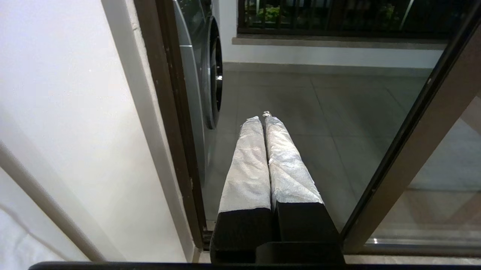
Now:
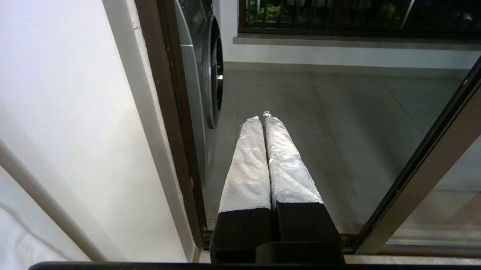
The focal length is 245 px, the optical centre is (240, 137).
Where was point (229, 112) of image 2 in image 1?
[229, 113]
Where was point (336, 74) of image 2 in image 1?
[335, 75]
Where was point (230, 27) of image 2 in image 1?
[229, 28]
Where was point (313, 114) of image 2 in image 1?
[312, 114]
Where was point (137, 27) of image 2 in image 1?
[136, 28]
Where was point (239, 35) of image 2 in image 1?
[238, 36]
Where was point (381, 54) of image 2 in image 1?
[380, 54]
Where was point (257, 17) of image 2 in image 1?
[256, 17]
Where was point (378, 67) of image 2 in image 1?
[377, 67]
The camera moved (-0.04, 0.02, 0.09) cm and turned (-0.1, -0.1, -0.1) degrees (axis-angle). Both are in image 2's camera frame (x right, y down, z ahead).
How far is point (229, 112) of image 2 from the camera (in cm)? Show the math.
In image 1: (229, 113)
Lens distortion: small
Corrected for the turn = (229, 113) rotated by (0.1, 0.1, 0.1) degrees = (229, 113)
Disparity in y = 113 - 112 = 1 px, too small to triangulate
Estimated depth ≈ 174.2 cm
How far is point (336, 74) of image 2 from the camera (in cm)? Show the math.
In image 1: (335, 75)
Lens distortion: small
Corrected for the turn = (335, 75) rotated by (0.1, 0.1, 0.1) degrees = (336, 75)
Disparity in y = 75 - 74 = 1 px, too small to triangulate
Estimated depth ≈ 206.3 cm
